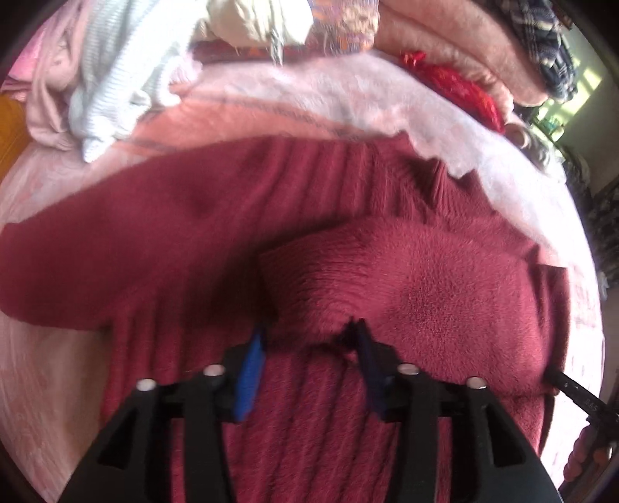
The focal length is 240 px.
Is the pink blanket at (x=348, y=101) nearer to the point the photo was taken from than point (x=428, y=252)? Nope.
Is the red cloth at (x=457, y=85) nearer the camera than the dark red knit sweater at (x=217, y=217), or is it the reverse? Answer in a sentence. Comparing the red cloth at (x=457, y=85) with the dark red knit sweater at (x=217, y=217), the nearer to the camera is the dark red knit sweater.
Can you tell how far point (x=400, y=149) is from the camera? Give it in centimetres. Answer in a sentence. Along the camera's viewing axis, point (x=400, y=149) is 21.5 centimetres out.
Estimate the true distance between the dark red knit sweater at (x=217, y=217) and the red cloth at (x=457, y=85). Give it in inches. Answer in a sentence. A string stretched from the dark red knit sweater at (x=217, y=217) to the red cloth at (x=457, y=85) would measure 22.0 inches.
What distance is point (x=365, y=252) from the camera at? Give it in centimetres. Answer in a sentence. Point (x=365, y=252) sits 13.8 centimetres from the camera.
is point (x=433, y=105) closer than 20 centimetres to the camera Nope.
